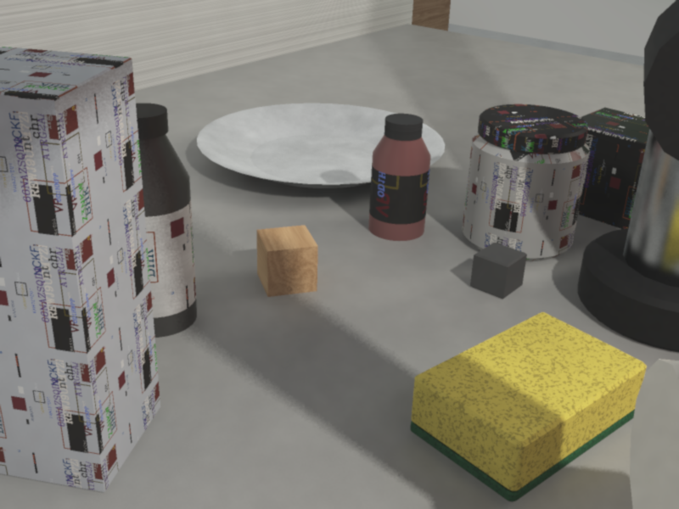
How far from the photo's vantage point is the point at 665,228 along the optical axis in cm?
52.7

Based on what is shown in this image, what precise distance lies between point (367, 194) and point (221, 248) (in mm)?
167

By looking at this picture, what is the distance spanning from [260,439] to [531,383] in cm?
14.8

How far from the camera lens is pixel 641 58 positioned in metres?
4.818

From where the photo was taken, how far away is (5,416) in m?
0.391

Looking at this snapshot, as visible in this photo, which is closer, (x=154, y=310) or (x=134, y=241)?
(x=134, y=241)

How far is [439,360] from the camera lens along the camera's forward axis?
513mm

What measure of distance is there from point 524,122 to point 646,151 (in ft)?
0.347

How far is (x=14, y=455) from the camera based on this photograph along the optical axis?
1.315 feet

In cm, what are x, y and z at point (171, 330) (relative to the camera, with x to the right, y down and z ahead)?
(-10.9, 4.9, 52.7)

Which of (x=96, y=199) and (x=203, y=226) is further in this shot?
(x=203, y=226)

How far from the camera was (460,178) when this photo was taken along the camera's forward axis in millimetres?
795

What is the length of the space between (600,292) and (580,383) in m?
0.135

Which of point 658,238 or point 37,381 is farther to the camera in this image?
point 658,238

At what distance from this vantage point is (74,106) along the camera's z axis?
326mm

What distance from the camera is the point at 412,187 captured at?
0.646 meters

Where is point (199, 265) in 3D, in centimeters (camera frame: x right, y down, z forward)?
(-10.6, 0.9, 61.6)
